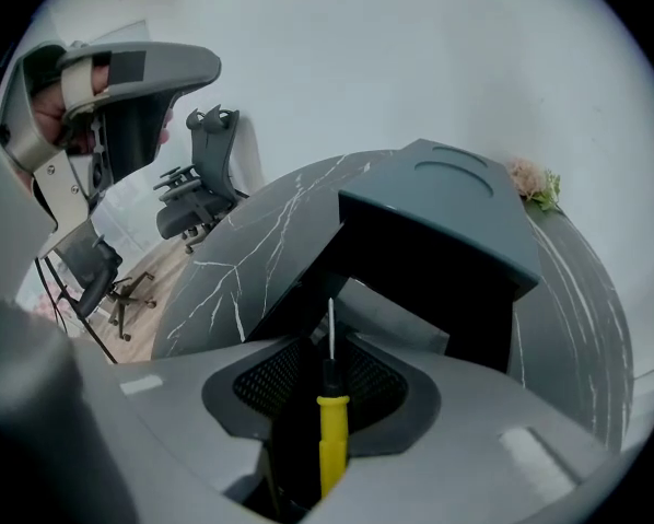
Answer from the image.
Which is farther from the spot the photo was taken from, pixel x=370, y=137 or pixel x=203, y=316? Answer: Pixel x=370, y=137 is more distant.
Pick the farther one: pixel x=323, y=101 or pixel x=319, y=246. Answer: Pixel x=323, y=101, by depth.
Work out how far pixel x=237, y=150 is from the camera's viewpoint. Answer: Somewhere near 1009 mm.
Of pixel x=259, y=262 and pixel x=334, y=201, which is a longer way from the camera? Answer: pixel x=334, y=201
